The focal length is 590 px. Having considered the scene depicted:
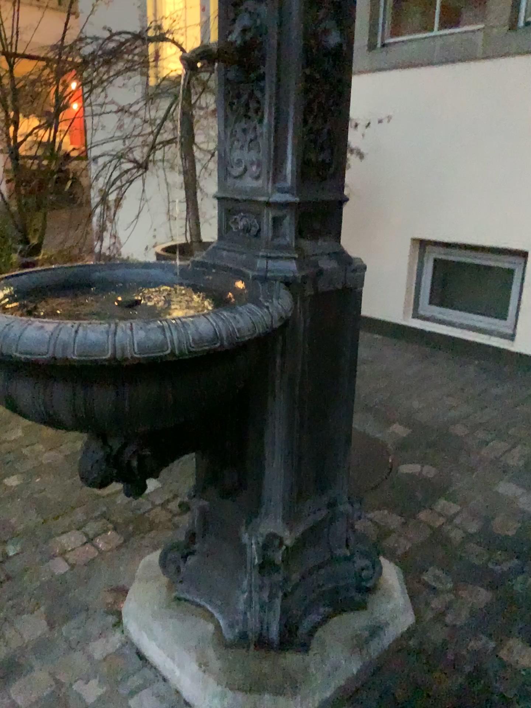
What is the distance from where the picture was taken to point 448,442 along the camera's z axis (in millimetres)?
2637

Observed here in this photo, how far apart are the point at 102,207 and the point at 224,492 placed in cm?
163

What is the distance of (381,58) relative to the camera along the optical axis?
3721 mm

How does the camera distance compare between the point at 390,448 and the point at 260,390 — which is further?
the point at 390,448

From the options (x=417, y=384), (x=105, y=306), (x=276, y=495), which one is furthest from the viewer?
(x=417, y=384)

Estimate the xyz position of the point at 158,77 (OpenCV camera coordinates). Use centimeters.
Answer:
(-47, -117, 257)

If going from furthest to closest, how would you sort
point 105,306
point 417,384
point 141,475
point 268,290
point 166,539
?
1. point 417,384
2. point 166,539
3. point 105,306
4. point 141,475
5. point 268,290

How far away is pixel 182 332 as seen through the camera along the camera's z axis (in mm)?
911

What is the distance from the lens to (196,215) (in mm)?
2551

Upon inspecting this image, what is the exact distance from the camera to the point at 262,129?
123cm

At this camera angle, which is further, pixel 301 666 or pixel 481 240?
pixel 481 240

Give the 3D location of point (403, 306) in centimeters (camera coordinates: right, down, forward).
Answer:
(96, -27, 406)

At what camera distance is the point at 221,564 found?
1573 mm

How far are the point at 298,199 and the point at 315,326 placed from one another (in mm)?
296

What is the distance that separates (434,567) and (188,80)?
80.4 inches

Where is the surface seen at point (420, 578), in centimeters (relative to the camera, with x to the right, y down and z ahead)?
(48, 72, 182)

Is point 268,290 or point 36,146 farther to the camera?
point 36,146

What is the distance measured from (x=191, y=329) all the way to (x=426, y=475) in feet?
5.71

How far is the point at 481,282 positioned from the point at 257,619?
2.81 meters

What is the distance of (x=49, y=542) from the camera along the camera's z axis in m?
2.02

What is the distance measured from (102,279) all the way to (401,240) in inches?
116

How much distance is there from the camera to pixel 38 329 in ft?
2.86

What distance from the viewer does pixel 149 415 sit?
3.27 feet
